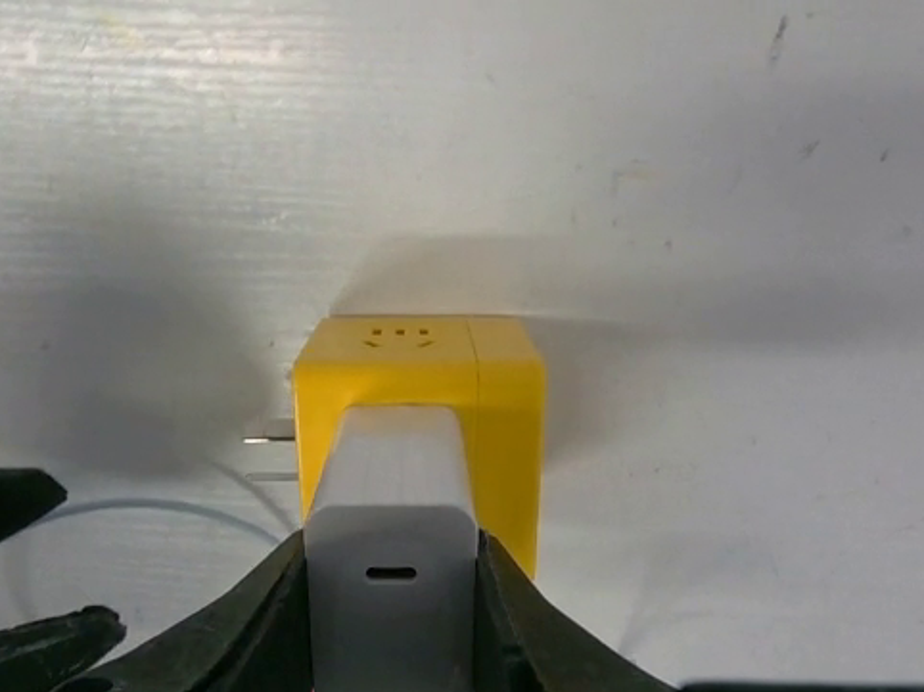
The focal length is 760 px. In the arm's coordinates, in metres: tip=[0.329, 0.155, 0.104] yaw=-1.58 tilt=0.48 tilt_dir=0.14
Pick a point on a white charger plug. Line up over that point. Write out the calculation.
White charger plug: pixel (392, 614)
Spot straight below the gripper: (394, 550)
Error right in the image: about 0.002 m
Error up in the image: about 0.003 m
Image right, in the arm's axes = (cos(yaw), sin(yaw)) = (cos(-1.58), sin(-1.58)) = (-0.009, -1.000)
Image up, in the arm's axes = (-sin(yaw), cos(yaw)) = (1.000, -0.009)
Move = error right * image right + error up * image up = 0.002 * (-0.009, -1.000) + 0.003 * (1.000, -0.009) = (0.003, -0.002) m
Target = tip + move = (0.329, 0.155) + (0.003, -0.002) = (0.332, 0.153) m
Length of the move = sqrt(0.003^2 + (-0.002)^2) = 0.004 m
Lined up already (within 0.02 m)? 0.004 < 0.02, so yes
